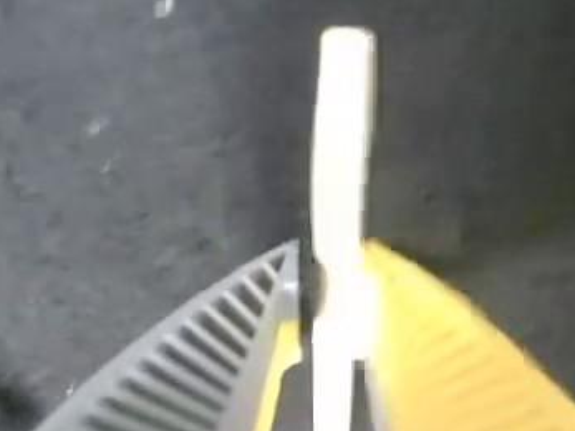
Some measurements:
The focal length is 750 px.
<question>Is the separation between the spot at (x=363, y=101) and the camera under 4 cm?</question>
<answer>Nope</answer>
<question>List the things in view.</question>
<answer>Two gripper fingers, a pale stick-like object, a dark surface</answer>
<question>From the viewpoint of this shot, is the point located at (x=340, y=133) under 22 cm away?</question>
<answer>Yep</answer>
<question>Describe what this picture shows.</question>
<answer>A gripper with one grey ribbed finger and one yellow finger is around a long, thin, pale stick-like object above a dark, scuffed surface.</answer>
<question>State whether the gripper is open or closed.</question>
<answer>The gripper is nearly closed, with its fingertips on either side of the pale stick-like object.</answer>
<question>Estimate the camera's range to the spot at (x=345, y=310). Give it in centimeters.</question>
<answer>11.5</answer>
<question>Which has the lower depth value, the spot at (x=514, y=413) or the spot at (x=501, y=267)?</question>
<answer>spot at (x=514, y=413)</answer>
